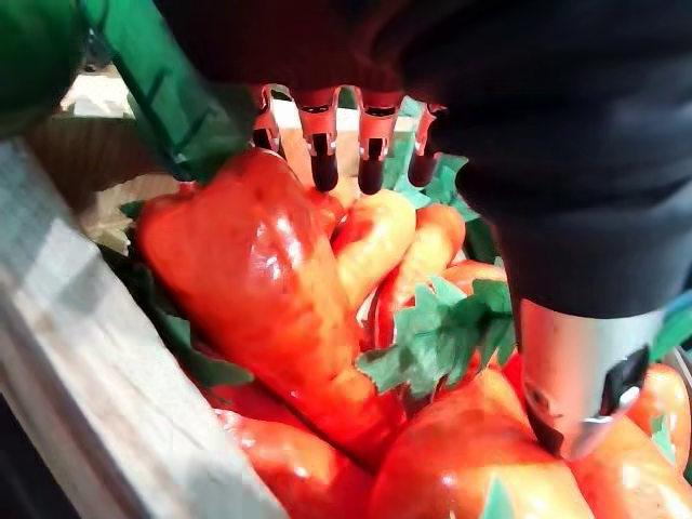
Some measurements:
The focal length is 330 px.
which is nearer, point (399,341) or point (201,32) It looks like point (201,32) is nearer.
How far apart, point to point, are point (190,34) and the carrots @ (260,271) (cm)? About 5.7 cm apart.
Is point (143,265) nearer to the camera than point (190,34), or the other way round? Point (190,34) is the nearer one.
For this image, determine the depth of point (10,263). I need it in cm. Maybe 7.3 cm.
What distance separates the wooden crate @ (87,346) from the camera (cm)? 7.6 cm from the camera.
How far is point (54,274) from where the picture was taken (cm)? That's 7.8 cm.
